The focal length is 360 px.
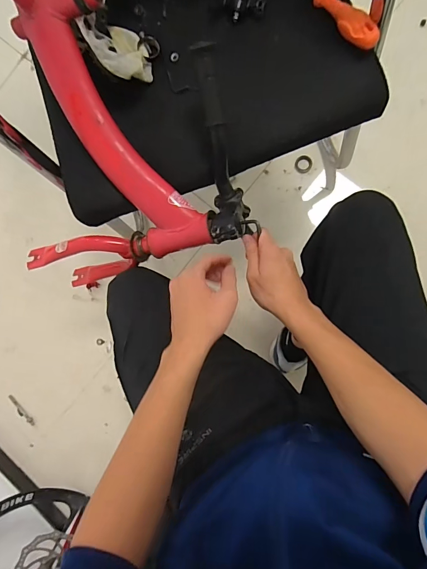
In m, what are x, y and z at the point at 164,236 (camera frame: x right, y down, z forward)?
(-0.072, -0.071, 0.522)

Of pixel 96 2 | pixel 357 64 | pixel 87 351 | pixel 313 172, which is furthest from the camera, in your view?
pixel 87 351

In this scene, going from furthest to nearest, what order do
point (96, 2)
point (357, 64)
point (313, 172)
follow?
1. point (313, 172)
2. point (357, 64)
3. point (96, 2)

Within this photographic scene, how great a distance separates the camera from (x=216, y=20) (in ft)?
1.660

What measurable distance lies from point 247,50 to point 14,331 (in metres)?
0.966

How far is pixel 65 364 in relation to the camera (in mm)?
1034

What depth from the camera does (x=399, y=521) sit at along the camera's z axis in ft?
1.028

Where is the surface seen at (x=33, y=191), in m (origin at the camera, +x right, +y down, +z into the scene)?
(-0.512, -0.265, 1.008)

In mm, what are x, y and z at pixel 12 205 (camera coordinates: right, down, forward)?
(-578, -227, 1021)

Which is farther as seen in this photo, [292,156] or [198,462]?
[292,156]

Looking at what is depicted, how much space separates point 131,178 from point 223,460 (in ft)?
1.288

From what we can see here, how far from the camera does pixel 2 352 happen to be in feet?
3.448

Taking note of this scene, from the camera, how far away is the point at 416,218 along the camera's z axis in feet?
3.011

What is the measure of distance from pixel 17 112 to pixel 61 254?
818 millimetres

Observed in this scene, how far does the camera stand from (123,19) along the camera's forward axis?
56.7cm

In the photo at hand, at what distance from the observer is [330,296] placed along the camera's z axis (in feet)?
1.529

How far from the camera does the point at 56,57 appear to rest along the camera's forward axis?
0.465 metres

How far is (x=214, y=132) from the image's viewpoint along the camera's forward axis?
456 millimetres

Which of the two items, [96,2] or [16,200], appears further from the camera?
[16,200]

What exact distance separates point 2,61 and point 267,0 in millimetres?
1109

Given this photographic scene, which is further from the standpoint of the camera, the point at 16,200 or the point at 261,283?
the point at 16,200

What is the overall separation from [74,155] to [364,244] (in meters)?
0.427

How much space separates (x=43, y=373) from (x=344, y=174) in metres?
1.016
